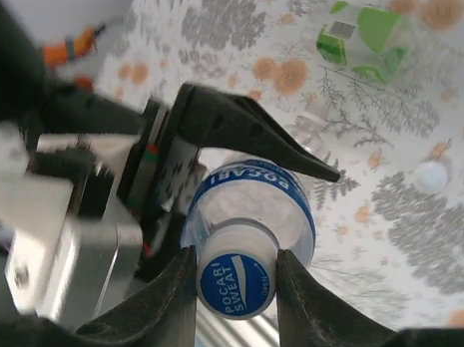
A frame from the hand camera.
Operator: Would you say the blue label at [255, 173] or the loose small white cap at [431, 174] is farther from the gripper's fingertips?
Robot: the loose small white cap
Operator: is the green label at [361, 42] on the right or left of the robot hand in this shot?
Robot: right
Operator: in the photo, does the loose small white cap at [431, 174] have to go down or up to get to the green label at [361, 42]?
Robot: up
